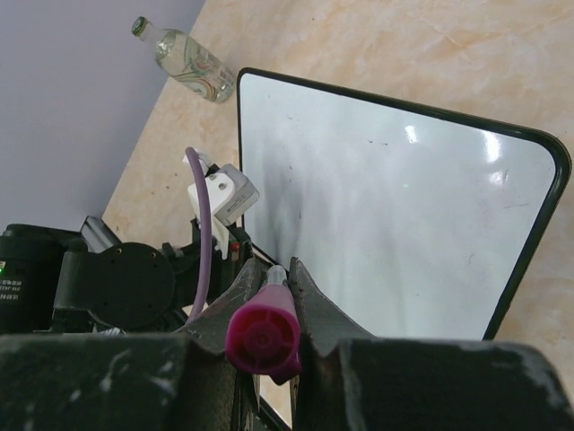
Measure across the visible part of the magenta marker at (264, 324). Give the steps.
Real size ≈ 1.4 cm
Opposite edges: (229, 326), (298, 324)
Size in the image = √((298 - 229)² + (326 - 324)²) = 69 px
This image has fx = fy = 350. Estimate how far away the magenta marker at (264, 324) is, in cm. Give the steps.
Depth = focal length · real size / size in the image = 350 · 1.4 / 69 = 7.1 cm
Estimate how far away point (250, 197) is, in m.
0.306
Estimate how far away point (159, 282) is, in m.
0.245
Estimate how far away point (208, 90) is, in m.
0.562
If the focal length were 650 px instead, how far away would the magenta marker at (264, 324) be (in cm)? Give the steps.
Depth = focal length · real size / size in the image = 650 · 1.4 / 69 = 13.2 cm
